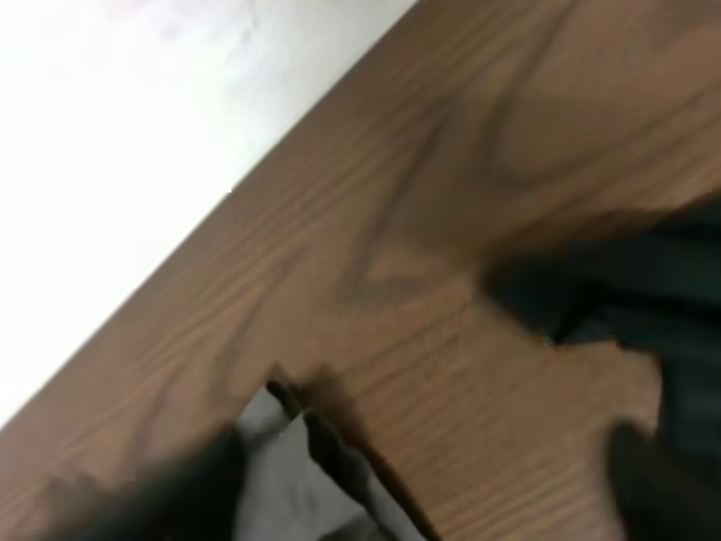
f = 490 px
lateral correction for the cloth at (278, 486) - left
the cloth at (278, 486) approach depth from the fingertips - 3.2 inches
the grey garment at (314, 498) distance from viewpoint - 8.3 inches
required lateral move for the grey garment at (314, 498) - left
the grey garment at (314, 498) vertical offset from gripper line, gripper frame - 4.3 inches down
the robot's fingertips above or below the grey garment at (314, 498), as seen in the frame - above
